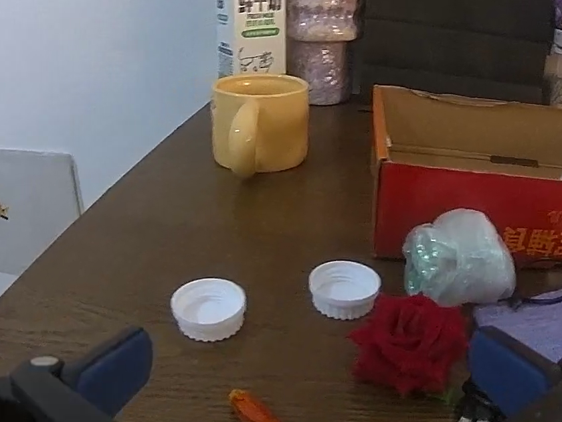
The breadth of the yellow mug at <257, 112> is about 9 centimeters.
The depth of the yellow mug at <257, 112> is 43 centimeters.
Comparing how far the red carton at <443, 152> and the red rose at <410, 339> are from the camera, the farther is the red carton.
